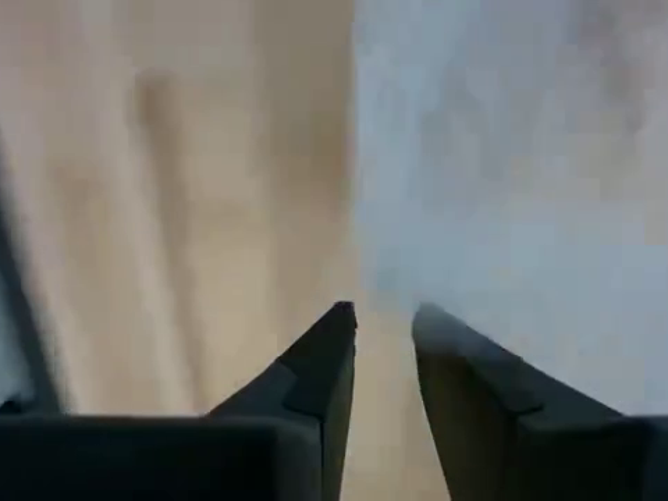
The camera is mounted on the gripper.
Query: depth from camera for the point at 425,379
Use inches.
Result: About 3.7 inches.
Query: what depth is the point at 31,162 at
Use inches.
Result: 6.2 inches or so.
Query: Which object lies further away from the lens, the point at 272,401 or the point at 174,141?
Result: It would be the point at 174,141.
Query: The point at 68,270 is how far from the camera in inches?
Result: It's about 6.8 inches away.
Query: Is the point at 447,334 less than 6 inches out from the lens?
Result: yes
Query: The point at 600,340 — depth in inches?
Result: About 6.4 inches from the camera.
